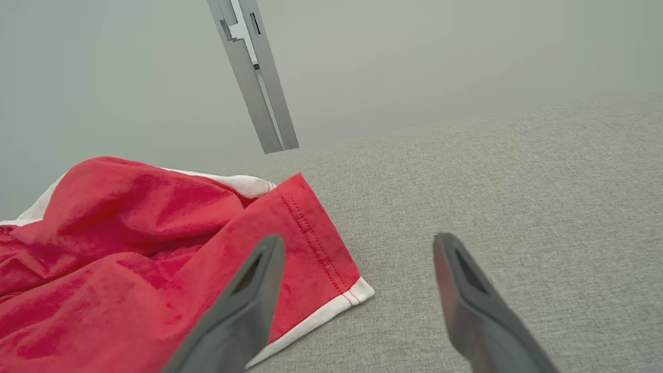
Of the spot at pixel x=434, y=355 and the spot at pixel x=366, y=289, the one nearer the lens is the spot at pixel x=434, y=355.
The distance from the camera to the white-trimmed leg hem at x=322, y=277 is 22.2 cm.
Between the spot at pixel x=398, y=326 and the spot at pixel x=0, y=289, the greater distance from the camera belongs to the spot at pixel x=0, y=289.
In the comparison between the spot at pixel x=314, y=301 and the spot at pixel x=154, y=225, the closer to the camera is the spot at pixel x=314, y=301.
